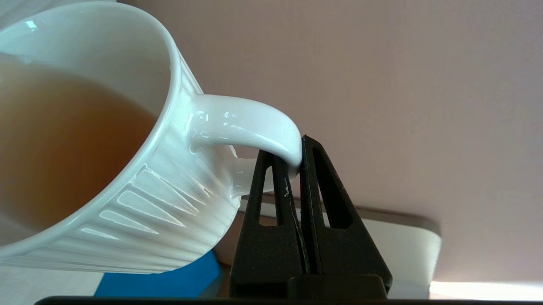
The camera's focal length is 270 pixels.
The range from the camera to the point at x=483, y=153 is 31.2 centimeters.
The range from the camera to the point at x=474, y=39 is 22.9 centimeters.
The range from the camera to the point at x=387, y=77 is 28.2 centimeters.
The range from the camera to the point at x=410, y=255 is 53.5 centimeters.
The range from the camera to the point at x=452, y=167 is 34.1 centimeters.
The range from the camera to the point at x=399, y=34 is 24.6 centimeters.
